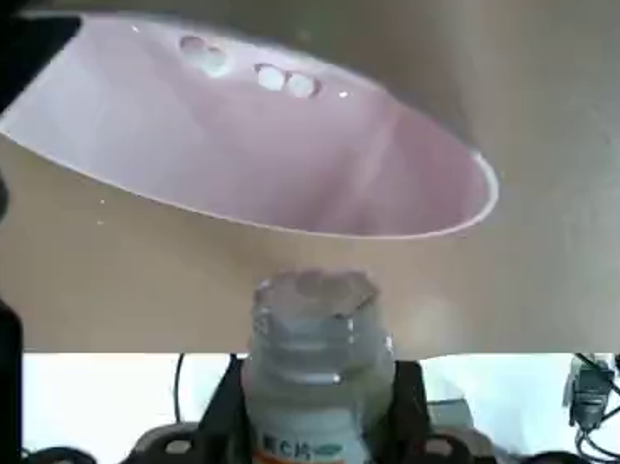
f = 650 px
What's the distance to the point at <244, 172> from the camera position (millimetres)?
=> around 187 millimetres
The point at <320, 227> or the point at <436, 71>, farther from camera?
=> the point at <320, 227>
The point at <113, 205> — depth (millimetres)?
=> around 531 millimetres
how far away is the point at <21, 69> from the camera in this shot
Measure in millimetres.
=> around 94 millimetres
